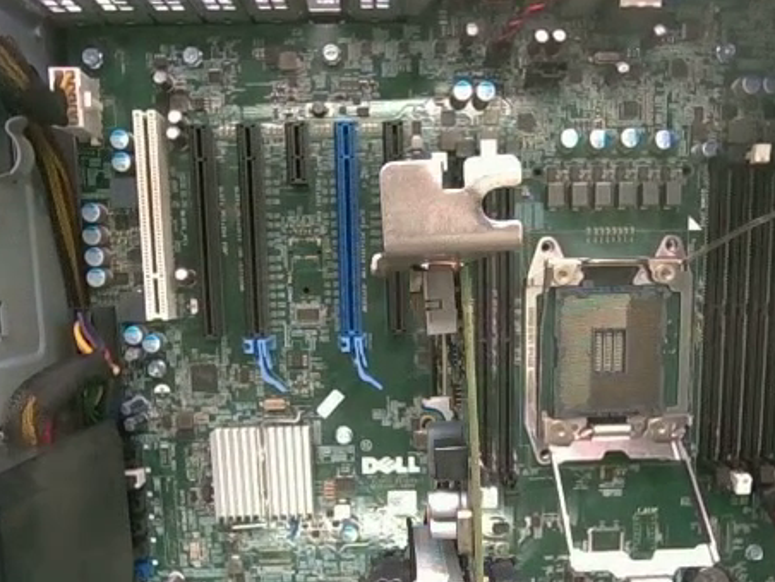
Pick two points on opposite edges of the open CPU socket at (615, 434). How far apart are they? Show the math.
True size ≈ 13.7 cm
Opposite edges: (600, 260), (629, 581)
Size in the image = √((629 − 600)² + (581 − 260)²) = 322 px
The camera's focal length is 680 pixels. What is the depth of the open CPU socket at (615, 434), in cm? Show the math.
Distance from the camera = focal length × true size ÷ size in the image = 680 × 13.7 ÷ 322 = 28.9 cm
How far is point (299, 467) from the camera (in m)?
0.304
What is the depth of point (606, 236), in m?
0.299
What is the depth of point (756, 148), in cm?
27.8
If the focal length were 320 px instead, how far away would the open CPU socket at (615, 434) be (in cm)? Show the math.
Distance from the camera = focal length × true size ÷ size in the image = 320 × 13.7 ÷ 322 = 13.6 cm
